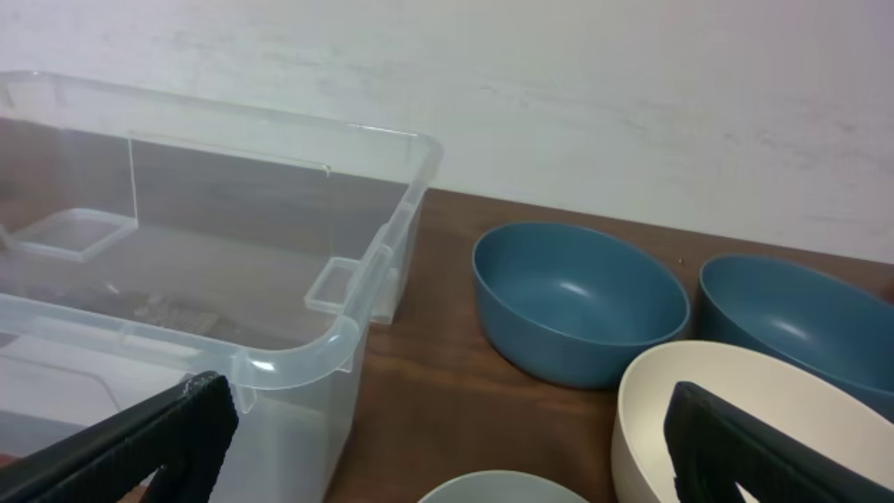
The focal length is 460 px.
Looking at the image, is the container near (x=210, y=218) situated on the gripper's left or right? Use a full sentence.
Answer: To center on the container near (x=210, y=218), the arm must translate left.
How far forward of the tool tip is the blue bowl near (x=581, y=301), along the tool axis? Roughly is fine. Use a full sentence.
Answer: The approach depth from the fingertips to the blue bowl near (x=581, y=301) is about 0.29 metres.
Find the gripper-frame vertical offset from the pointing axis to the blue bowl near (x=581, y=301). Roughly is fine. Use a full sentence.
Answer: The gripper's vertical error to the blue bowl near (x=581, y=301), expressed in its own frame, is 0.14 metres down.
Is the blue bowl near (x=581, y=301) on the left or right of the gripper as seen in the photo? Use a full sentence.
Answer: Compared with the jaws, the blue bowl near (x=581, y=301) is off to the right.
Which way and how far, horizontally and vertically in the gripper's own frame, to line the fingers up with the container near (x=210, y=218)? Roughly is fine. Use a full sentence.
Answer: Aligning the claw with the container near (x=210, y=218) in the gripper frame takes 0.23 metres left and 0.08 metres down.
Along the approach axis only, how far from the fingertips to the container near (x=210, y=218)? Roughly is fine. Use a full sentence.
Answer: The approach depth from the fingertips to the container near (x=210, y=218) is about 0.34 metres.
